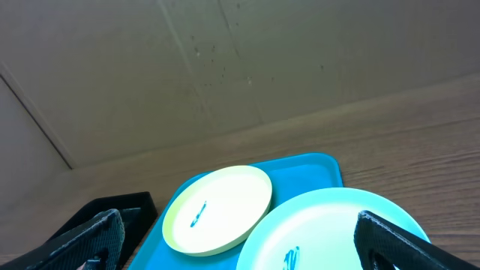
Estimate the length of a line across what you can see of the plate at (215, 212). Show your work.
Physical size ≈ 18.0 cm
Edge pixels: (167, 243), (269, 179)
Size in the image = √((269 − 167)² + (243 − 179)²) = 120 px
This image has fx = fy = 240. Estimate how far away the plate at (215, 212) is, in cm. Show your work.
Distance = focal length × physical size / size in the image = 240 × 18.0 / 120 = 36.0 cm
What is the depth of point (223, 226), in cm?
35.5
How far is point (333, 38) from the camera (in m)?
0.510
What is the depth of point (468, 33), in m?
0.450
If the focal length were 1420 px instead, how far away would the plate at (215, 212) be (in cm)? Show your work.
Distance = focal length × physical size / size in the image = 1420 × 18.0 / 120 = 213.0 cm
